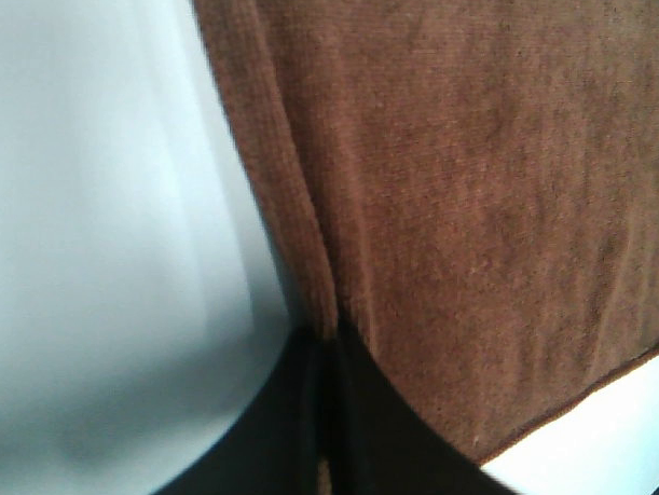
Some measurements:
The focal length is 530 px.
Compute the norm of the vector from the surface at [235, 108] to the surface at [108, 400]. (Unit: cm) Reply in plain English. My estimate is 5.9 centimetres.
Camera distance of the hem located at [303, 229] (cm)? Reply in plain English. Roughly 11.2 centimetres.
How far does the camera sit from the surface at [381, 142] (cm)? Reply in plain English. That's 12.6 centimetres.
